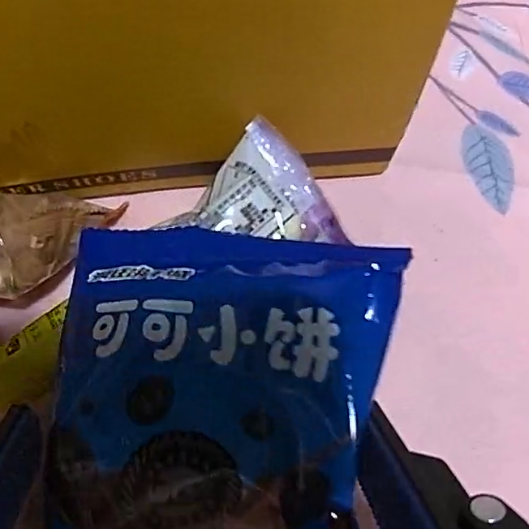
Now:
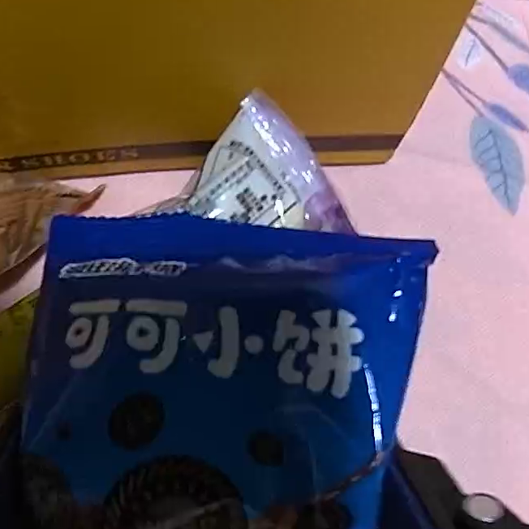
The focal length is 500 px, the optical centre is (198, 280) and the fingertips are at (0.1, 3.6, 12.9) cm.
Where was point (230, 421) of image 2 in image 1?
[228, 401]
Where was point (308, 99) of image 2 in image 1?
[307, 121]
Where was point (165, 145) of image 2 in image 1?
[180, 166]
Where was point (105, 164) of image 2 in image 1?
[128, 184]
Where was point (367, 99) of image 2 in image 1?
[359, 119]
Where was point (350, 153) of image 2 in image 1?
[348, 166]
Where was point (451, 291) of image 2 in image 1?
[445, 287]
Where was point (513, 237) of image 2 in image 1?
[504, 236]
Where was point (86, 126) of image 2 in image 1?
[110, 151]
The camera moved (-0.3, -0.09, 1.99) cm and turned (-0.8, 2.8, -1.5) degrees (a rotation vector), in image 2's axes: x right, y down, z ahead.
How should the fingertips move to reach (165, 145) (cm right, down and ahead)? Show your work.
In image 1: (180, 166)
Lens distortion: small
Corrected for the turn = (180, 166) rotated by (0.8, -2.8, 1.5) degrees = (158, 158)
Shift in y = 158 − 145 = 13 px
Pixels from centre = 158 − 280 = -122 px
Depth = (focal length × move down − pixels from centre × move ahead) / shift = (500 × (-0.09) − (-122) × 1.99) / 13 = (-45 − (-242.78)) / 13 = 197.78 / 13 = 15.2 cm
Right of the camera = (x − centre x) × depth / focal length = (165 − 198) × 15.2 / 500 = -1.0 cm
Down from the camera = (y − centre y) × depth / focal length = (145 − 280) × 15.2 / 500 = -4.1 cm
From the fingertips = (right, down, depth) − fingertips = (-1.0, -4.1, 15.2) − (0.1, 3.6, 12.9) = (-1.1, -7.7, 2.3) cm
Would closing now pinch that exact spot? no
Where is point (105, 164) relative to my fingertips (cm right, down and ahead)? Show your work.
In image 1: (128, 184)
Lens distortion: small
Corrected for the turn = (128, 184) rotated by (0.8, -2.8, 1.5) degrees = (105, 174)
Shift in y = 174 − 164 = 10 px
Pixels from centre = 174 − 280 = -106 px
Depth = (focal length × move down − pixels from centre × move ahead) / shift = (500 × (-0.09) − (-106) × 1.99) / 10 = (-45 − (-210.94)) / 10 = 165.94 / 10 = 16.6 cm
Right of the camera ≈ -3.2 cm
Down from the camera ≈ -4.0 cm
From the fingertips = (right, down, depth) − fingertips = (-3.2, -4.0, 16.6) − (0.1, 3.6, 12.9) = (-3.3, -7.6, 3.7) cm
Would closing now pinch that exact spot? no
